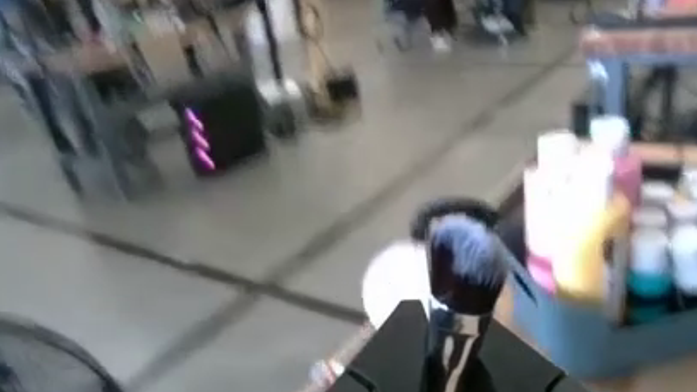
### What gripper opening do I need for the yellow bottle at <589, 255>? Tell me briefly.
roughly 4.3 centimeters

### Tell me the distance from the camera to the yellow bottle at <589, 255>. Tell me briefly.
Around 37.3 centimeters.

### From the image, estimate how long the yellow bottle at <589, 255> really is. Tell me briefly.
That's around 10.3 centimeters.

